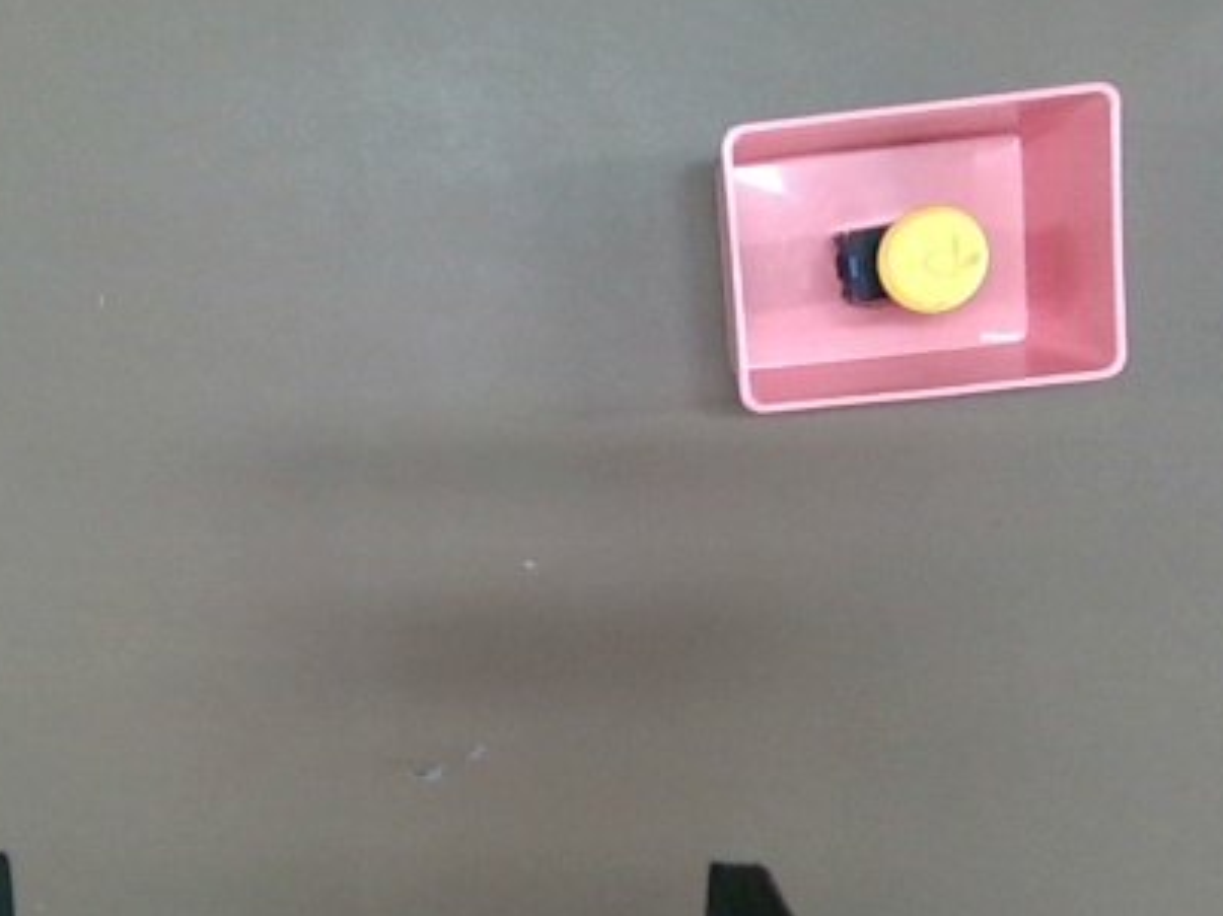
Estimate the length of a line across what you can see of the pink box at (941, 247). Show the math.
Physical size: about 15.1 cm
Opposite edges: (726, 270), (1119, 229)
Apparent size = sqrt((1119 - 726)^2 + (270 - 229)^2) = 395 px
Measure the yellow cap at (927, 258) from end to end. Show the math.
Physical size: about 4.0 cm
Opposite edges: (877, 258), (987, 258)
Apparent size = 987 - 877 = 110 px
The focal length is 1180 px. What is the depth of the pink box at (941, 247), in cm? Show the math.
Distance from the camera = focal length * physical size / apparent size = 1180 * 15.1 / 395 = 45.1 cm
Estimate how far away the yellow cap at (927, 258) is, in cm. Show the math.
Distance from the camera = focal length * physical size / apparent size = 1180 * 4.0 / 110 = 42.9 cm
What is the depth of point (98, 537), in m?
0.556
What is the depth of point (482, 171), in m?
0.517
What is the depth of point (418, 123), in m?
0.515
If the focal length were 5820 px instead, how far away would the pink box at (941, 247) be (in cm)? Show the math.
Distance from the camera = focal length * physical size / apparent size = 5820 * 15.1 / 395 = 222.5 cm
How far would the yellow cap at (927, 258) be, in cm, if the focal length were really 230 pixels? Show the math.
Distance from the camera = focal length * physical size / apparent size = 230 * 4.0 / 110 = 8.4 cm
